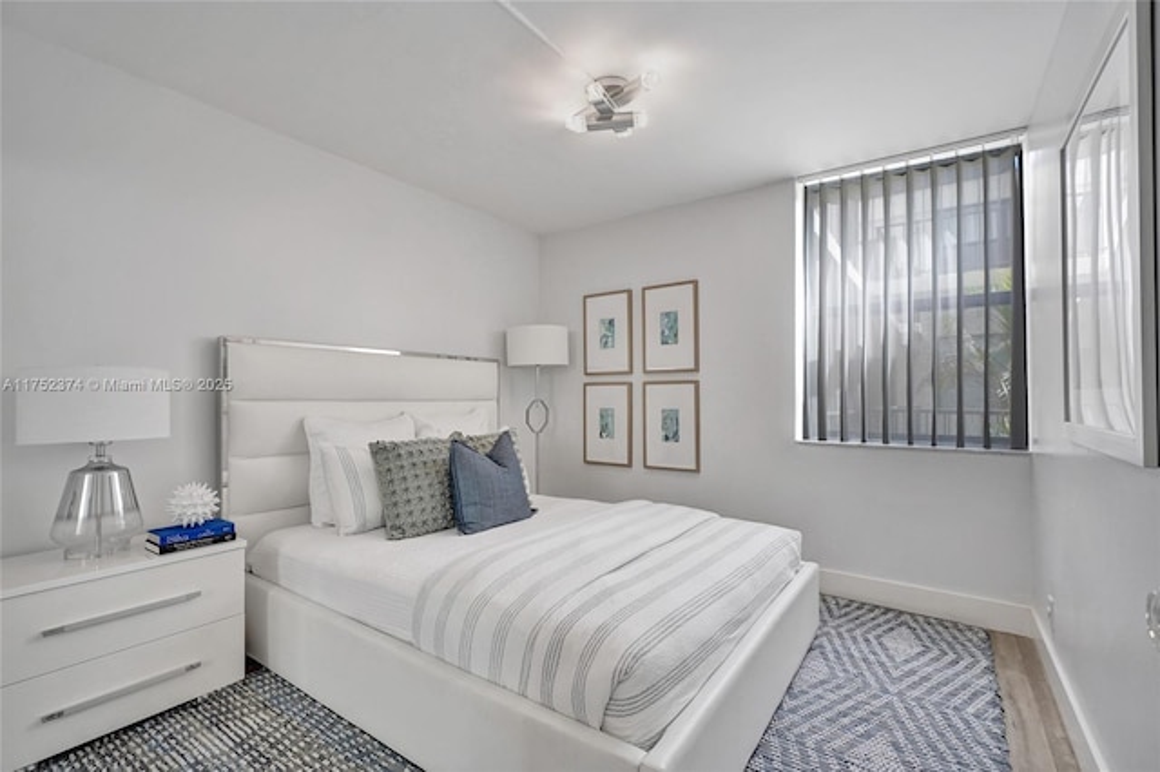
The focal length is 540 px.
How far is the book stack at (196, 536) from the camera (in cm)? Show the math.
Edges: (146, 542), (235, 527)
Physical size: about 35.7 cm
Apparent size = sqrt((235 - 146)^2 + (542 - 527)^2) = 90 px
Depth = focal length * physical size / apparent size = 540 * 35.7 / 90 = 214.2 cm
